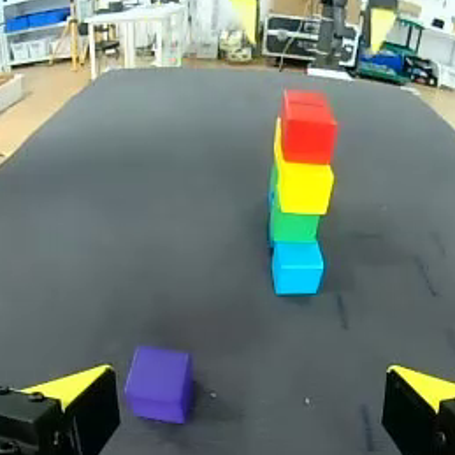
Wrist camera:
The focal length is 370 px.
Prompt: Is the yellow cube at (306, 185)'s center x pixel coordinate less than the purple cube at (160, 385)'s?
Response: no

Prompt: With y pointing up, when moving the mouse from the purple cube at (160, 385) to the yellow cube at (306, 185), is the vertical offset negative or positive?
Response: positive

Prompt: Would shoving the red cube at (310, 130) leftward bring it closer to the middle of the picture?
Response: yes

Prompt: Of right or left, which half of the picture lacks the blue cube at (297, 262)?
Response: left

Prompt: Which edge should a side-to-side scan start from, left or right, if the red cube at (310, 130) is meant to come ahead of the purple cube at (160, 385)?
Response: right

